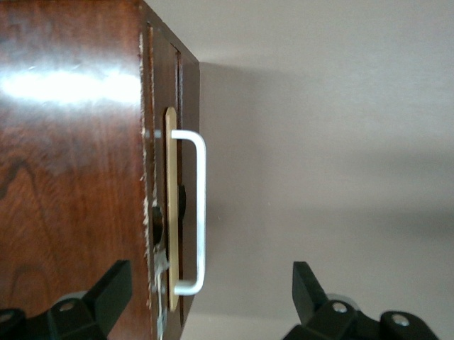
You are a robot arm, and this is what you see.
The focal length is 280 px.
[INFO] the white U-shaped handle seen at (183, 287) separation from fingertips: 0.132 metres
